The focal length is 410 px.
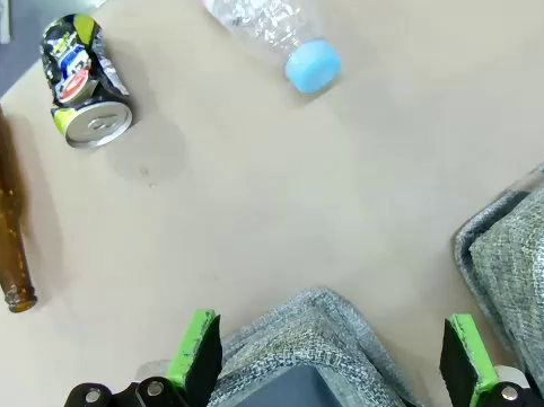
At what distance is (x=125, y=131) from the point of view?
28.8cm

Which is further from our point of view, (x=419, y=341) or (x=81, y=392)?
(x=419, y=341)

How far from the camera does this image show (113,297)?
26.4 centimetres

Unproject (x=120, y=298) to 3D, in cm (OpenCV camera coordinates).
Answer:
(-10.5, 6.4, 26.3)

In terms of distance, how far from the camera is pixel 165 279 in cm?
26.2

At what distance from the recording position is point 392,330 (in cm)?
23.9

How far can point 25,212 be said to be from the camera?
0.285 m

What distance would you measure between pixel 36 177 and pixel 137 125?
0.313 ft

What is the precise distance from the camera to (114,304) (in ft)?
0.861

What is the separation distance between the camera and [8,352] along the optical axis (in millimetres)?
265

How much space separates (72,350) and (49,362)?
27mm

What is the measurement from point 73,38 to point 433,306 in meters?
0.315

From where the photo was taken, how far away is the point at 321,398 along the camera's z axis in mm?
233

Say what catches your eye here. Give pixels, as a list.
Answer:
- dark can (84, 80)

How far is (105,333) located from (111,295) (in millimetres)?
27

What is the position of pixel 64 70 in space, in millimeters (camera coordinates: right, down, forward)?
(-148, -96, 258)

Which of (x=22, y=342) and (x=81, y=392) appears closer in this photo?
(x=81, y=392)
